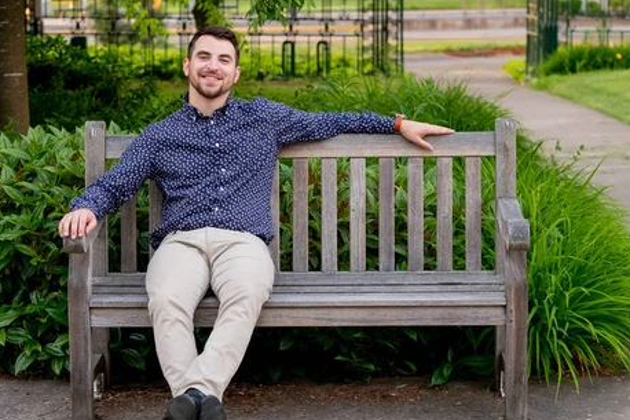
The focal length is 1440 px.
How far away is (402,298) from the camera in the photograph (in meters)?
4.78

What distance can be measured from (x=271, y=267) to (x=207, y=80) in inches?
27.4

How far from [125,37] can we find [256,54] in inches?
160

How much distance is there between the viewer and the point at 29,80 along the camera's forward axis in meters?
11.4

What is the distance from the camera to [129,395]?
5215 millimetres

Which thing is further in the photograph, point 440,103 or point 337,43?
point 337,43

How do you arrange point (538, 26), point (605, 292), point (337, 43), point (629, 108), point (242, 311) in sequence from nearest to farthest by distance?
point (242, 311), point (605, 292), point (629, 108), point (538, 26), point (337, 43)

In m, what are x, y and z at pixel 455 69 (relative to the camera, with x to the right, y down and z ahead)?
(2.03, -2.02, 20.70)

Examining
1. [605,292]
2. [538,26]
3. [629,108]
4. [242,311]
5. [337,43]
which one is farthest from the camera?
[337,43]

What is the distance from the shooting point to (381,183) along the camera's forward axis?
17.3ft

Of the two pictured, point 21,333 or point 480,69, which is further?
point 480,69

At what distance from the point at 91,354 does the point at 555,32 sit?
50.7ft

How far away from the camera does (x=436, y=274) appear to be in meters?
5.20

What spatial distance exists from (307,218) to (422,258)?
449mm

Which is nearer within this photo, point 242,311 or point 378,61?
point 242,311

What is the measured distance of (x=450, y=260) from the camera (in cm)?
528

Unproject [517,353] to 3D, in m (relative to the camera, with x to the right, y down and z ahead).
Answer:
(0.67, 0.47, 4.76)

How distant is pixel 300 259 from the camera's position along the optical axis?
208 inches

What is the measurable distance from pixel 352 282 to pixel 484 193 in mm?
1091

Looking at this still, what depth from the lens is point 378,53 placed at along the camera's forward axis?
1763cm

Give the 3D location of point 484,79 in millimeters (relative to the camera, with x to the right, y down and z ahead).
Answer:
(2316, -1782, 19656)

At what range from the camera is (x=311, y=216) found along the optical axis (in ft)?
18.3

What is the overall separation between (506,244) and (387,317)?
1.52 feet
